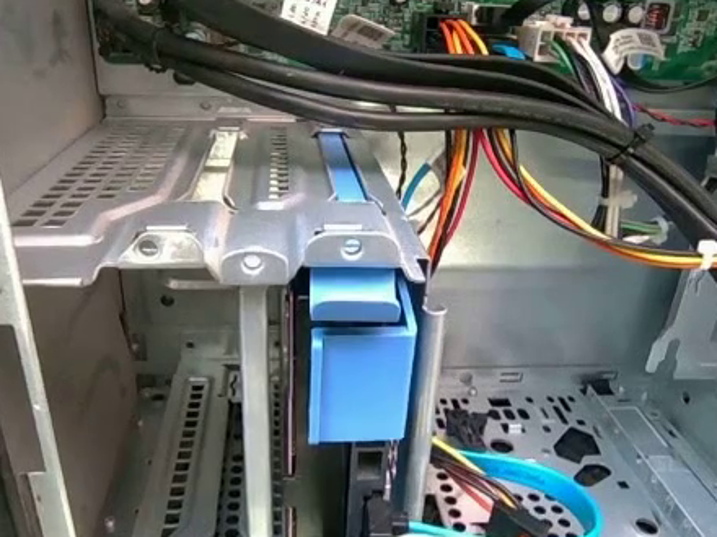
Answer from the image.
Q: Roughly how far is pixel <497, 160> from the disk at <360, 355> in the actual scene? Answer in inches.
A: Roughly 3.8 in
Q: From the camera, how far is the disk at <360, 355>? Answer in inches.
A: Roughly 5.0 in
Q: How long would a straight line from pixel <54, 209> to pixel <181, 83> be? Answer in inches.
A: Roughly 4.4 in
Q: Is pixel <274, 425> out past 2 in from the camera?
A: Yes
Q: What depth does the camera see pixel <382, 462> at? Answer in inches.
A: Roughly 5.7 in
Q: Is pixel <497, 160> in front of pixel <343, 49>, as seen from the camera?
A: No
